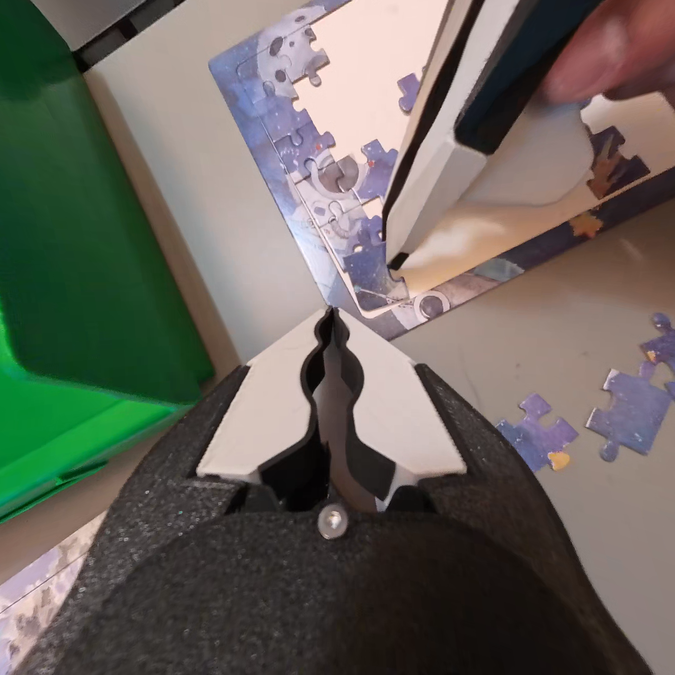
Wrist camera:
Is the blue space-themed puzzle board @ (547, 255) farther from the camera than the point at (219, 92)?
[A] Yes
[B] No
B
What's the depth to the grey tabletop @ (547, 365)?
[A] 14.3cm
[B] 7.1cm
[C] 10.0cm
A
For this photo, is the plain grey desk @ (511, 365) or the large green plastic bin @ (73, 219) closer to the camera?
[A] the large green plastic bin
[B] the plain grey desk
A
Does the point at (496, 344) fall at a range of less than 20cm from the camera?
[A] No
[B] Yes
B
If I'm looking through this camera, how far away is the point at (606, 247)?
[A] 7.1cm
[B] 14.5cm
B
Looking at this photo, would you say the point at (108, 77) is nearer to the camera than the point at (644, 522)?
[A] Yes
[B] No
B
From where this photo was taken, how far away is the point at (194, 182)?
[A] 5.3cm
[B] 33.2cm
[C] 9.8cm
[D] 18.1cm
D
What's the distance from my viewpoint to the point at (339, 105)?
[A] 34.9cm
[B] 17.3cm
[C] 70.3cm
B
